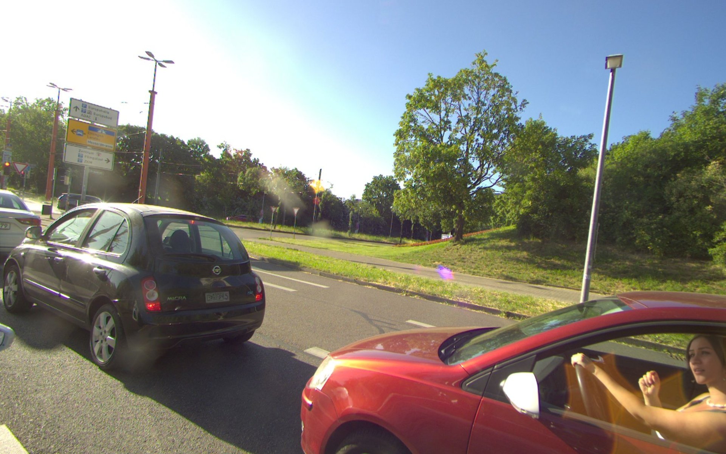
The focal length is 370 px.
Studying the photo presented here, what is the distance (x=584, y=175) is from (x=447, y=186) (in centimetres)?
878

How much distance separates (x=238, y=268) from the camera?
4.15 metres

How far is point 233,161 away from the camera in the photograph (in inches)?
2953

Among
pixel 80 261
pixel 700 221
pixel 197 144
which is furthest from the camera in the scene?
pixel 197 144

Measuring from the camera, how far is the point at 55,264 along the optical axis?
400 cm

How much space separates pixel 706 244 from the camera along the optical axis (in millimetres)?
15814

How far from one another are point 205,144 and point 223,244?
7760 cm

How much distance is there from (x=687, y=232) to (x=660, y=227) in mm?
941

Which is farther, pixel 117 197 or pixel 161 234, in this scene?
pixel 117 197

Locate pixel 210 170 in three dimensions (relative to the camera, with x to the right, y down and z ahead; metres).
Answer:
(-29.67, -12.39, 72.04)

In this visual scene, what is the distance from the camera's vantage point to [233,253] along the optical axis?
4302 mm

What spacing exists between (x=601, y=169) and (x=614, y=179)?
38.7ft

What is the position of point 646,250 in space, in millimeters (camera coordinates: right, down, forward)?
(13049, 574, 17271)

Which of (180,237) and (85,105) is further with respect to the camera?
(85,105)

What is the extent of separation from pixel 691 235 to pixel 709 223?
797mm

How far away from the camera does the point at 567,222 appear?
64.6 feet

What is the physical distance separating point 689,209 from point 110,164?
29.1 metres

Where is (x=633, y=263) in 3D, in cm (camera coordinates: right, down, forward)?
(1190, 111, 1653)

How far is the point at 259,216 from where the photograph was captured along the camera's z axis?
247 ft

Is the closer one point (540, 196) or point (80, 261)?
point (80, 261)

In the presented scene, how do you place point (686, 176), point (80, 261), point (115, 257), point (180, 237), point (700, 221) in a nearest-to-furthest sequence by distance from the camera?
point (115, 257) → point (80, 261) → point (180, 237) → point (700, 221) → point (686, 176)

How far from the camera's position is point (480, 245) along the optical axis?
2260 cm

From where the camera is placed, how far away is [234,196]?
74.4 metres
